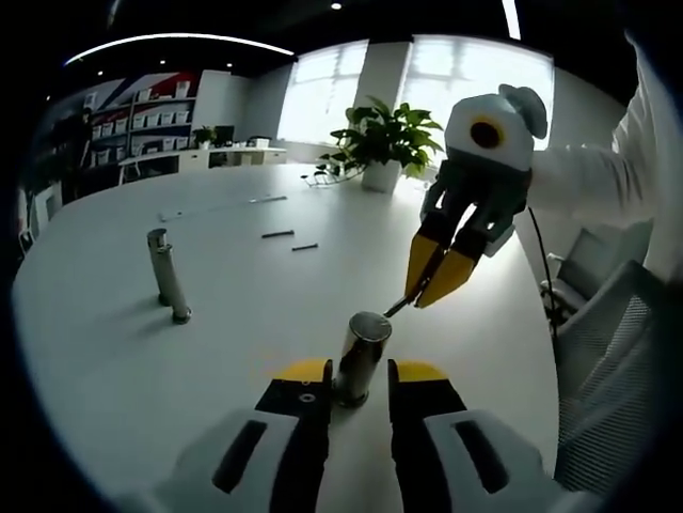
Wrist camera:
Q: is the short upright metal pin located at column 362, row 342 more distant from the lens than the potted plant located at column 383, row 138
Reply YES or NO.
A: NO.
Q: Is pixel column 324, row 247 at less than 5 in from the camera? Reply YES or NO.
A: NO.
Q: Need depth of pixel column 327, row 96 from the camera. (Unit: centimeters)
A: About 292.8 cm.
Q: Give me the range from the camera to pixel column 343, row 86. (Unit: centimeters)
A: About 270.7 cm.
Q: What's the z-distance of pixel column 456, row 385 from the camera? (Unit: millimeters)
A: About 143 mm.
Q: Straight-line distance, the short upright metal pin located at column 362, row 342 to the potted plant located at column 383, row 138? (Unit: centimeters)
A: About 76.4 cm.
